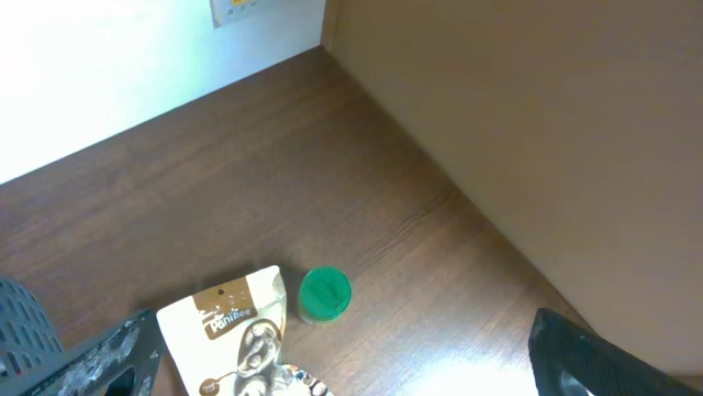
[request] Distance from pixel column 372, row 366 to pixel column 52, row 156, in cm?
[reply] It's about 56.7 cm.
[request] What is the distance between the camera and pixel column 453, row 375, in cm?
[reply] 51.5 cm or so.
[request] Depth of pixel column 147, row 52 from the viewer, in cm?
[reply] Its depth is about 50.3 cm.
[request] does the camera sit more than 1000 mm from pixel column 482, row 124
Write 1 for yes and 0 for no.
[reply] 0
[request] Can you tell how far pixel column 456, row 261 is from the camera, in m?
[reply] 0.597 m, roughly.
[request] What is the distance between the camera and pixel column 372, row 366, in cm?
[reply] 49.9 cm.
